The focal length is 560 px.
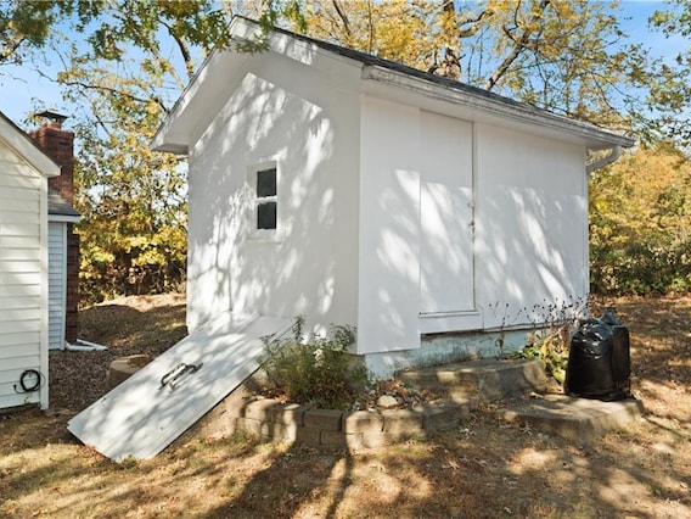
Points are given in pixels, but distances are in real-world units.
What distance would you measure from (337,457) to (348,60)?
3.56 m

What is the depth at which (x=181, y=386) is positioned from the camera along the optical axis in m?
5.79

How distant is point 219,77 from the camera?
730 centimetres

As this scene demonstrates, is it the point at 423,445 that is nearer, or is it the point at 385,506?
the point at 385,506

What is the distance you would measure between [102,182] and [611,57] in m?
14.9

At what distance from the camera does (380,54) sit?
1444 centimetres

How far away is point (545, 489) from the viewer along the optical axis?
4055 mm

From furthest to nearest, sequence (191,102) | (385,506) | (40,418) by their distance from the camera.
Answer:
1. (191,102)
2. (40,418)
3. (385,506)

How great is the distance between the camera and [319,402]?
5.21 meters

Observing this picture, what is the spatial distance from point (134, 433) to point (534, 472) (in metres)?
3.56

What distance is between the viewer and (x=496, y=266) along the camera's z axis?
6939 mm

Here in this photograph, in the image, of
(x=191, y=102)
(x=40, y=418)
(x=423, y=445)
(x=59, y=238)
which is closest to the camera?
(x=423, y=445)

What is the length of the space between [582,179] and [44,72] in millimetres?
14188

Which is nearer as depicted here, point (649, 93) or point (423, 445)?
point (423, 445)

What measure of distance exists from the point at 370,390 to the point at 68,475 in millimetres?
2756

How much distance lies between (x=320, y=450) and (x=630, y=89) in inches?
538

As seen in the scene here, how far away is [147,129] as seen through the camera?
16.2 m

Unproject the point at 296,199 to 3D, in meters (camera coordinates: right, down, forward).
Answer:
(-0.56, -0.68, 6.31)

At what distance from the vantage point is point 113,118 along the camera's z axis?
57.5ft

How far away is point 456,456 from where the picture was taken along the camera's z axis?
455cm

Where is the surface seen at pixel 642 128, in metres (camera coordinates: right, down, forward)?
(7.47, -3.29, 14.24)

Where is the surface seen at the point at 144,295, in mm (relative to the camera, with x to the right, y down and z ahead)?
(-6420, 1144, 17604)

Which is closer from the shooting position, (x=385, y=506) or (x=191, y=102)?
(x=385, y=506)
